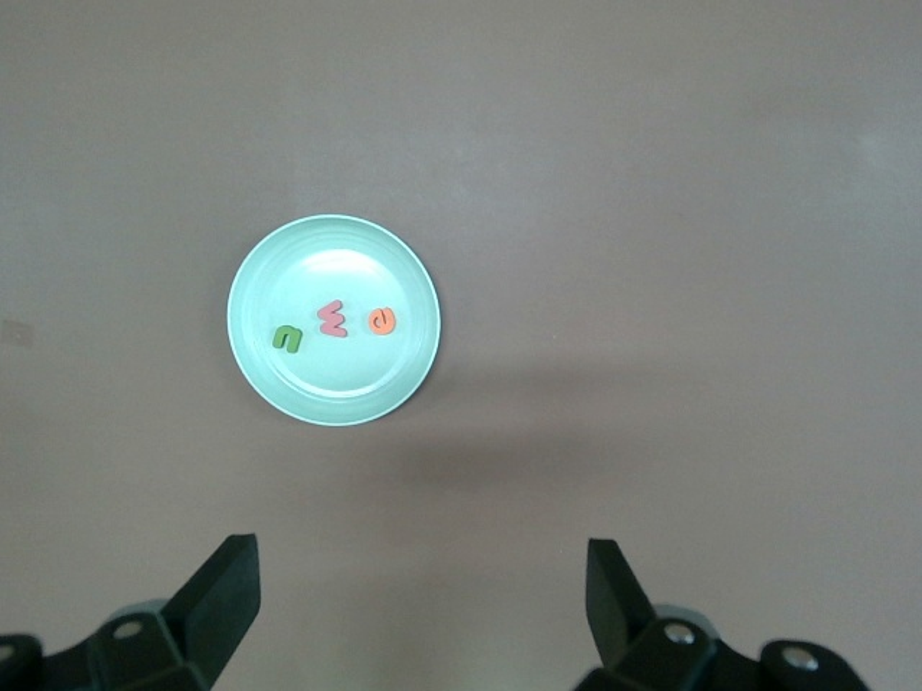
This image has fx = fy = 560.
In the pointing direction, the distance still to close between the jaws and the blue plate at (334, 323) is 38.3 cm.
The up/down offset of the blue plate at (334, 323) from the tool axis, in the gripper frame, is 4.0 cm up.
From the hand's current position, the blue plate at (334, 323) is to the left.
